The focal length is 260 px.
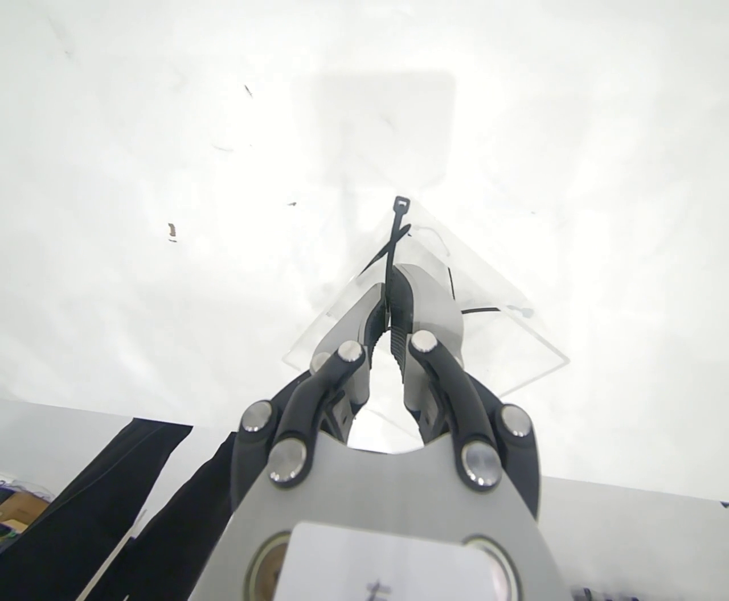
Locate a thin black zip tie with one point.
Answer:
(396, 233)

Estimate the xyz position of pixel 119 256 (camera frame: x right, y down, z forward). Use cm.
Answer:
(-16.6, -1.5, 15.8)

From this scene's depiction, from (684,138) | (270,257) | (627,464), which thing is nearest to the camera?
(684,138)

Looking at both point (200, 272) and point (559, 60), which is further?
point (200, 272)

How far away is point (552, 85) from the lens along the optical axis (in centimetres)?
9.5

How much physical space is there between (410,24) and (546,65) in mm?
51

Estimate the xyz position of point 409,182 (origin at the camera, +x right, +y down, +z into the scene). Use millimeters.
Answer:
(11, -46, 118)

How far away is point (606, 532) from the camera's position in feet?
5.331

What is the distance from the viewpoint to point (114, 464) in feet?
1.907

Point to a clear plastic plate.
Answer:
(513, 334)

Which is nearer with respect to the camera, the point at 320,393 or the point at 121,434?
the point at 320,393

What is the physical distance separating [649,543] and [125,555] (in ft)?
9.159

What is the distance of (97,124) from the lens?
120mm

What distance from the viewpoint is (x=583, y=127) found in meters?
0.100

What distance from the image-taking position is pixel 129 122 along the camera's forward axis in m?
0.118

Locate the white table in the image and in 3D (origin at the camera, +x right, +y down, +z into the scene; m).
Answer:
(170, 142), at (-0.103, -0.066, 0.120)

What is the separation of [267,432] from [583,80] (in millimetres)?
156

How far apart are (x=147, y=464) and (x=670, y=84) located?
101.6 centimetres

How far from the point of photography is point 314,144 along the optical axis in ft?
0.373

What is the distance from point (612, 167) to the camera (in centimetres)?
10.6
